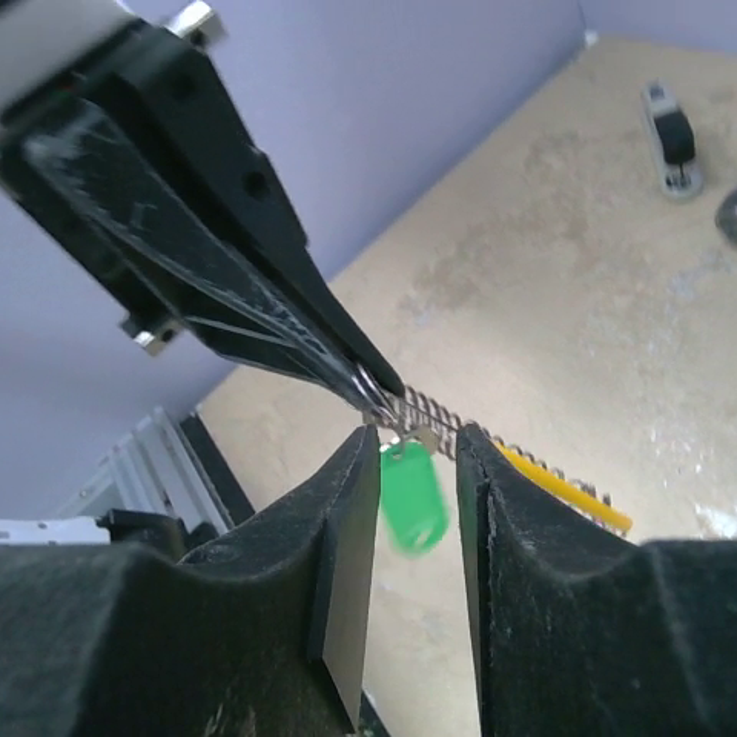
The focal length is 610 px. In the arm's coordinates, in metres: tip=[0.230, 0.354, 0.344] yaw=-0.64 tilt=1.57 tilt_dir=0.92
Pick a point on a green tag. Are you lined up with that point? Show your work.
Green tag: pixel (413, 507)
Going straight down, the gripper lands at: (624, 694)
Error right in the picture ≈ -0.020 m
Error up in the picture ≈ 0.007 m
Picture right, in the arm's axes = (cos(yaw), sin(yaw)) = (cos(-0.64), sin(-0.64)) = (0.802, -0.597)
Picture up, in the arm's axes = (-sin(yaw), cos(yaw)) = (0.597, 0.802)
Move = error right × picture right + error up × picture up = -0.020 × (0.802, -0.597) + 0.007 × (0.597, 0.802) = (-0.012, 0.018) m
Goal = tip + move = (0.230, 0.354) + (-0.012, 0.018) = (0.218, 0.372) m
Distance to move = √((-0.012)² + 0.018²) = 0.022 m
Lined up (within 0.02 m)? 0.022 ≥ 0.02, so no
